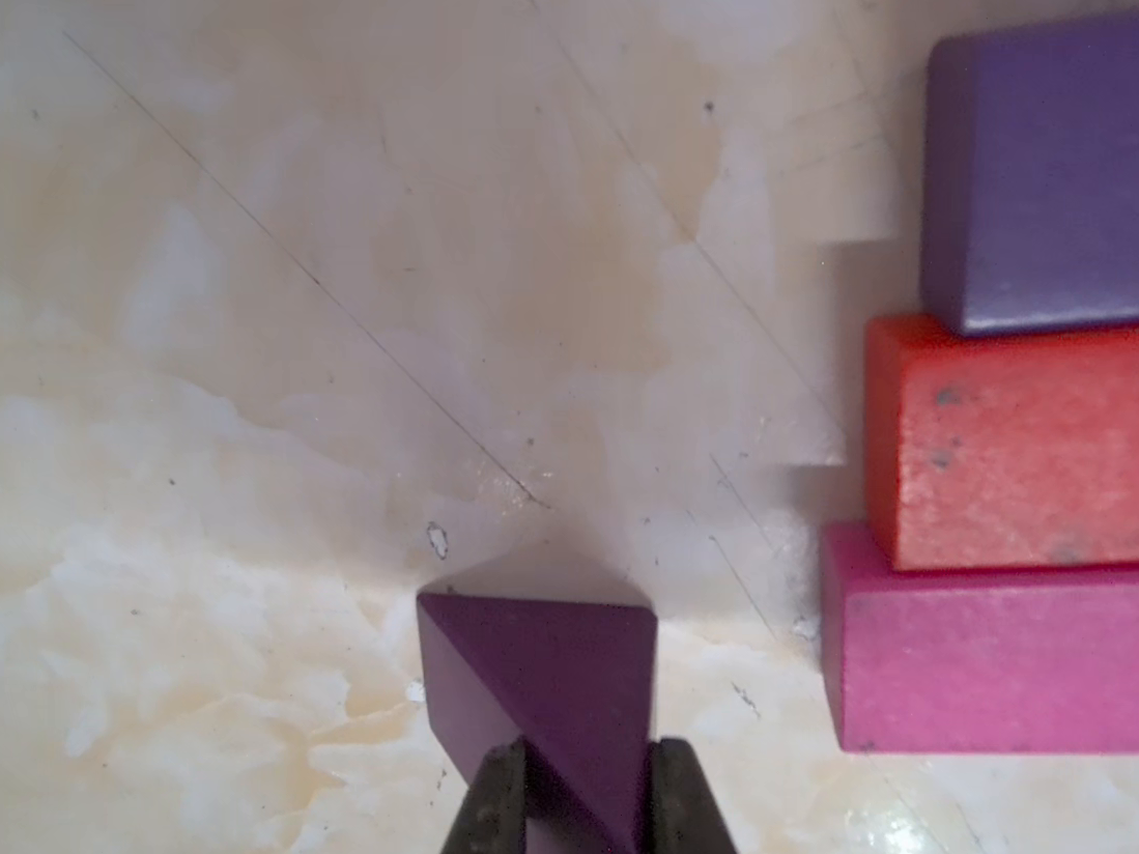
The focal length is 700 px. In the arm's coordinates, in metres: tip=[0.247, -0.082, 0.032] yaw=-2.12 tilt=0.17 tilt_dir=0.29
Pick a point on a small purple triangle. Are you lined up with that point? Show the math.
Small purple triangle: pixel (544, 691)
Where the gripper would land: (573, 786)
Offset right in the picture ≈ -0.005 m
Offset up in the picture ≈ 0.009 m
Picture right, in the arm's axes = (cos(yaw), sin(yaw)) = (cos(-2.12), sin(-2.12)) = (-0.522, -0.853)
Picture up, in the arm's axes = (-sin(yaw), cos(yaw)) = (0.853, -0.522)
Move = offset right * picture right + offset up * picture up = -0.005 * (-0.522, -0.853) + 0.009 * (0.853, -0.522) = (0.010, 0.000) m
Target = tip + move = (0.247, -0.082) + (0.010, 0.000) = (0.257, -0.082) m
Distance to move = sqrt(0.010^2 + 0.000^2) = 0.010 m
Lined up (within 0.02 m)? 0.010 < 0.02, so yes
